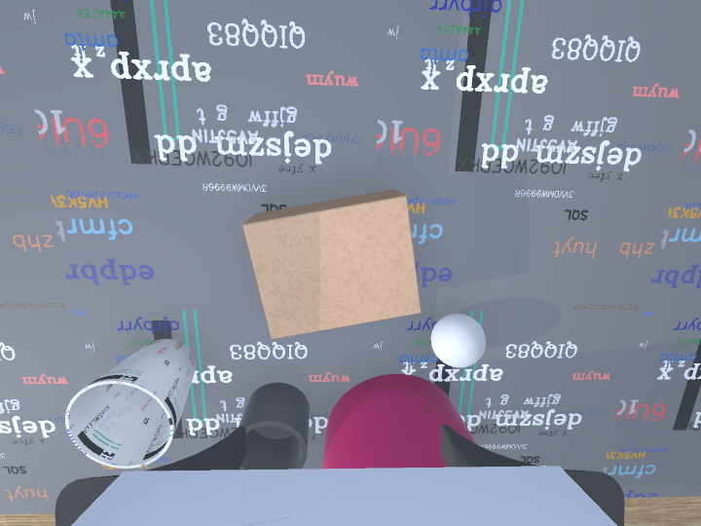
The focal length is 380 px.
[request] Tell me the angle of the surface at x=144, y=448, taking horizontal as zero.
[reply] 83 degrees
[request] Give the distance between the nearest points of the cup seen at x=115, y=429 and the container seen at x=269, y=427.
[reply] 4.3 cm
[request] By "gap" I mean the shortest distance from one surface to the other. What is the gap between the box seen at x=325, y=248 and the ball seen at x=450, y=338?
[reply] 3.1 cm
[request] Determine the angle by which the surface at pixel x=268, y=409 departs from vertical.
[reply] 1 degree
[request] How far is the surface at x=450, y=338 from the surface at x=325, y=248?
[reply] 12.0 cm
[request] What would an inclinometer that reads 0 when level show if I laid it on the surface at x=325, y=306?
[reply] 0 degrees
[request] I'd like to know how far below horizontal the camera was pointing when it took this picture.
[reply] 74 degrees
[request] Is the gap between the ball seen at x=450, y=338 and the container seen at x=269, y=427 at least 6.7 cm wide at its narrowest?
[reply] yes
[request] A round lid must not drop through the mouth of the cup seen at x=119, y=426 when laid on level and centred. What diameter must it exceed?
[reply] 6.4 cm
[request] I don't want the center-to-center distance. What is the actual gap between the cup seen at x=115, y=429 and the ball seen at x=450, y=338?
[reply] 19.2 cm
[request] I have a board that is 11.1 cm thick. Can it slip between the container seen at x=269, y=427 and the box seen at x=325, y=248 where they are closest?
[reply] no
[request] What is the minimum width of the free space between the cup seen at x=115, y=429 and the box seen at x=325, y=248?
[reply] 7.5 cm
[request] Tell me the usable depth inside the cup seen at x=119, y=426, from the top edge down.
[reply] 7.6 cm
